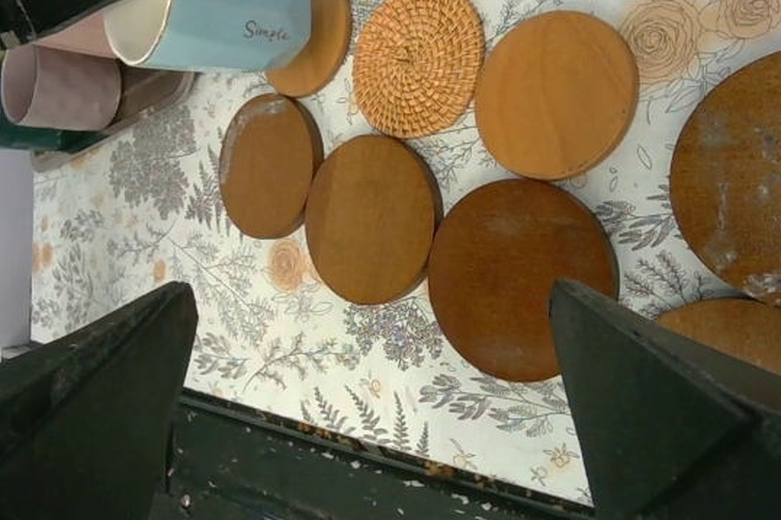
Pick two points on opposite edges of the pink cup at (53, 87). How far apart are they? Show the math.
True span ≈ 11.7 cm
Edges: (2, 83), (119, 93)
Span in pixels = sqrt((119 - 2)^2 + (93 - 83)^2) = 117 px
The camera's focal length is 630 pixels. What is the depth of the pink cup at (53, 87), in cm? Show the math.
Depth = focal length * true span / span in pixels = 630 * 11.7 / 117 = 63.0 cm
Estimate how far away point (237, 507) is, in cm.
49.6
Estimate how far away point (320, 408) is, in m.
0.45
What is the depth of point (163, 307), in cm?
12.7
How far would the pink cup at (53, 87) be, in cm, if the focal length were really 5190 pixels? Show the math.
Depth = focal length * true span / span in pixels = 5190 * 11.7 / 117 = 519.0 cm
